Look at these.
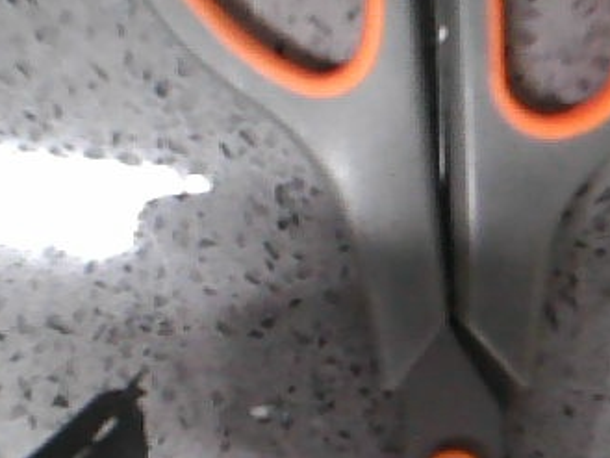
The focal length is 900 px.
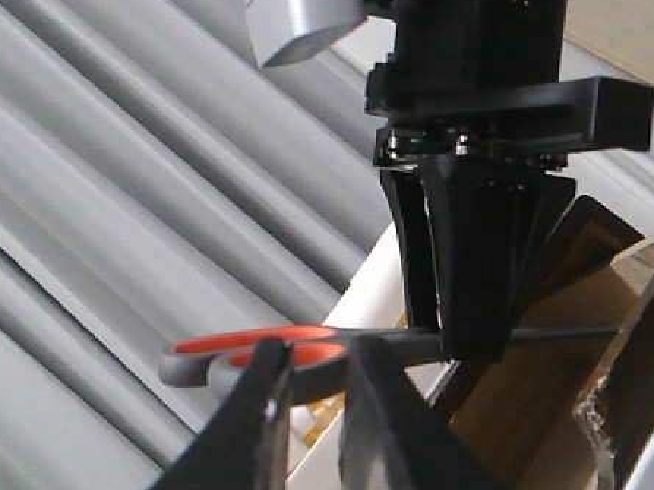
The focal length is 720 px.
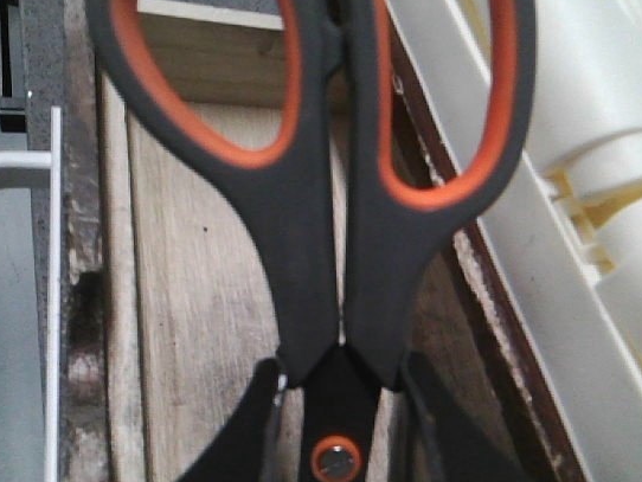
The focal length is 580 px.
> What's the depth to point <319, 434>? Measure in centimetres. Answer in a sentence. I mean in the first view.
From where the picture was taken, point <319, 434> is about 14.8cm away.
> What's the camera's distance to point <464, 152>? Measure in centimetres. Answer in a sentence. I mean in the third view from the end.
The estimated depth of point <464, 152> from the camera is 12.8cm.
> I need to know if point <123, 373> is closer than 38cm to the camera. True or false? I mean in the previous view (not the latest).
false
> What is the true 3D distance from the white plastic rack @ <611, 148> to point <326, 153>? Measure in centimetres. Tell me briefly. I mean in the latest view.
Straight-line distance, the white plastic rack @ <611, 148> to point <326, 153>: 8.6cm.
